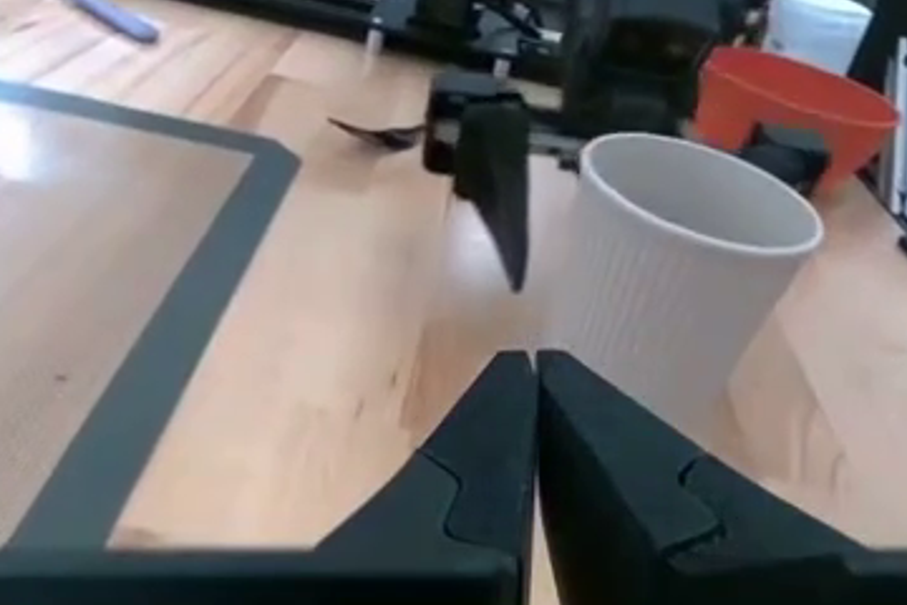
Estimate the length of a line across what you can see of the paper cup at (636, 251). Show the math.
Physical span ≈ 7.4 cm
Edges: (569, 213), (762, 323)
Apparent span = √((762 − 569)² + (323 − 213)²) = 222 px
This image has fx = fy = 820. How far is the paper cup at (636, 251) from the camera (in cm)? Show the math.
Depth = focal length × physical span / apparent span = 820 × 7.4 / 222 = 27.3 cm
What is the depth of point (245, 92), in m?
0.54
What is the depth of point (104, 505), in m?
0.25
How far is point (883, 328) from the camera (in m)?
0.45
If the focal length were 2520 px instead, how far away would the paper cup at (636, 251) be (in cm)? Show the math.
Depth = focal length × physical span / apparent span = 2520 × 7.4 / 222 = 84.0 cm
